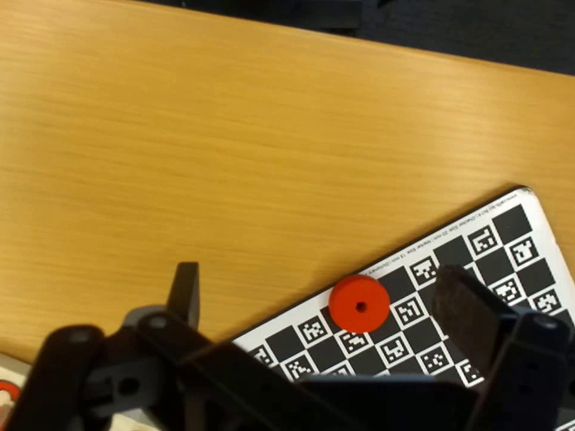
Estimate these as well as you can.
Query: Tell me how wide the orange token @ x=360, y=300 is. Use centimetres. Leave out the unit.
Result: 3.7
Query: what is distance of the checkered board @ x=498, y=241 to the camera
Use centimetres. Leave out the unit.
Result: 27.3
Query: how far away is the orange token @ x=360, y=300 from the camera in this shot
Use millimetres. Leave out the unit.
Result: 269
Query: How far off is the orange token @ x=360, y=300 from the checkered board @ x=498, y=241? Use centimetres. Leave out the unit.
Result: 9.4
